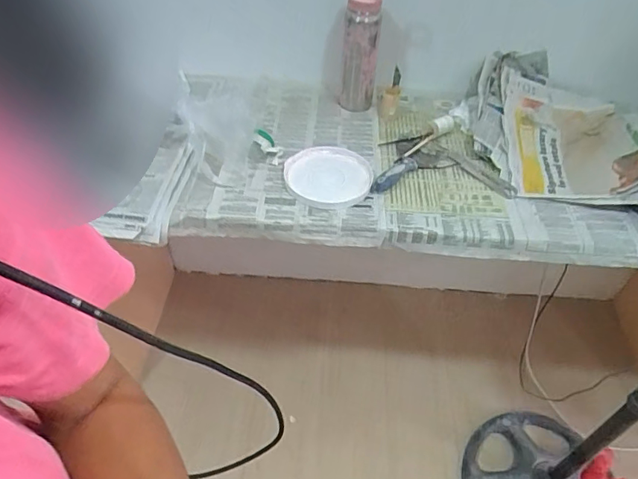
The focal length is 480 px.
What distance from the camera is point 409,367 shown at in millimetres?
1535

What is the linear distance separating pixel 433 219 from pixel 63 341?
2.354ft

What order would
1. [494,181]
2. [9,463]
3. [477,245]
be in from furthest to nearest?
[494,181]
[477,245]
[9,463]

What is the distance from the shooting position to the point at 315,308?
1.683 m

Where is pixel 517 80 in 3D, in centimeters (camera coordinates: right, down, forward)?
(48.5, -38.9, 117.0)

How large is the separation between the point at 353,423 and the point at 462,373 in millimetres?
382

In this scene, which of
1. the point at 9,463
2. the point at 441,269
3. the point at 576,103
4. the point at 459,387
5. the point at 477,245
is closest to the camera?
the point at 9,463

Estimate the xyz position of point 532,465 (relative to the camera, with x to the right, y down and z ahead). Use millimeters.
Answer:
(571, 605, 1282)

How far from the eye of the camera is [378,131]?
104.5 cm

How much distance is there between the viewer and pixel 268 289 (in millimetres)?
1719

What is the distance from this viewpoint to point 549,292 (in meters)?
1.770

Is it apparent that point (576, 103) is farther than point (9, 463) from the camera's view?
Yes

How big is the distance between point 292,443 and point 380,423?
0.902 feet

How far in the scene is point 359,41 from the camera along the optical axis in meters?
0.982

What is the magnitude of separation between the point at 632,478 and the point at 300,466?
91.6cm

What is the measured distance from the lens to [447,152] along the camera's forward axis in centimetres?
103.2

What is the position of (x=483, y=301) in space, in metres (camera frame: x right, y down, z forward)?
(0.624, 0.236, 1.809)

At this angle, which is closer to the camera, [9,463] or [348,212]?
[9,463]

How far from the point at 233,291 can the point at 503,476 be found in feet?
3.311

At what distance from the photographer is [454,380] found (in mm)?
1505

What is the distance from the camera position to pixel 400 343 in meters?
1.697

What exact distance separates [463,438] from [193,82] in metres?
1.228
